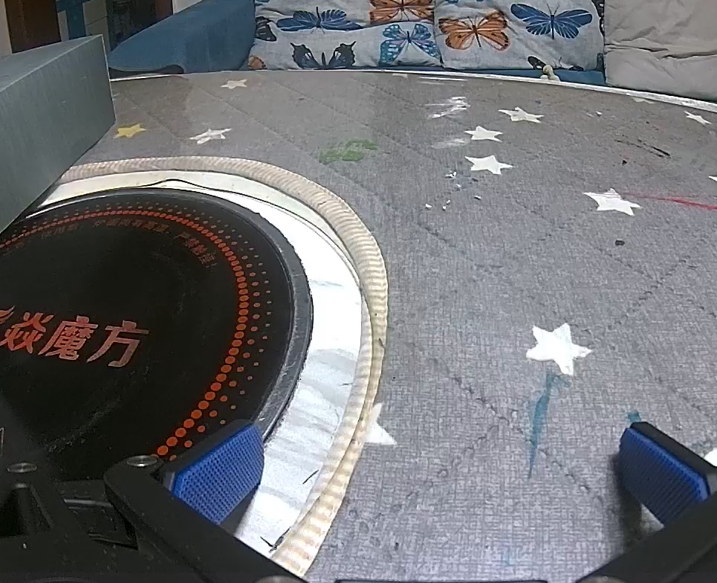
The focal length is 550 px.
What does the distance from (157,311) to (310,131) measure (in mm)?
175

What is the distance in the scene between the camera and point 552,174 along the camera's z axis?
0.289m

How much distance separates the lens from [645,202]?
0.265 m

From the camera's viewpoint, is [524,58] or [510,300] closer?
[510,300]

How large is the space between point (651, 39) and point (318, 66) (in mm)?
1074

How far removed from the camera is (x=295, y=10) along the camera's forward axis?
5.189ft

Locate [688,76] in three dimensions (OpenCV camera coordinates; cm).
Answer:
(102.6, -69.7, 143.8)

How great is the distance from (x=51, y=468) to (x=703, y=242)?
29.5cm

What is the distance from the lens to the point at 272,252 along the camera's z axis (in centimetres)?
24.6

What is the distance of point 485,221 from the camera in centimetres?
25.1

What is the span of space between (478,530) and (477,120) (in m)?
0.288

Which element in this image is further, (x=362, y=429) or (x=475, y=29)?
(x=475, y=29)

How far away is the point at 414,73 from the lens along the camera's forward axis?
44.6 cm

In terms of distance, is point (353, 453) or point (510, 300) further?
point (510, 300)

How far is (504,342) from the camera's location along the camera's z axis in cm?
18.7

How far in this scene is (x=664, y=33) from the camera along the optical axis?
1463 millimetres

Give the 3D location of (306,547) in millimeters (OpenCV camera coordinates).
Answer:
(-15, 66, 133)

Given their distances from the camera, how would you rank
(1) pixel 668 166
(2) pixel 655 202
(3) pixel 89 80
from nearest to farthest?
(2) pixel 655 202 < (1) pixel 668 166 < (3) pixel 89 80

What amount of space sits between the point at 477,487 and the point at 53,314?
188 mm

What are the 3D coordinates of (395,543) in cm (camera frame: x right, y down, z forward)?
(0.8, 6.5, 13.2)

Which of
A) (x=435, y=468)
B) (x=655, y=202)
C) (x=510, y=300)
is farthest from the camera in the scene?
(x=655, y=202)

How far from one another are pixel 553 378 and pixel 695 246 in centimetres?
12.4

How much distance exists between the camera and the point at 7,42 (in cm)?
199.0
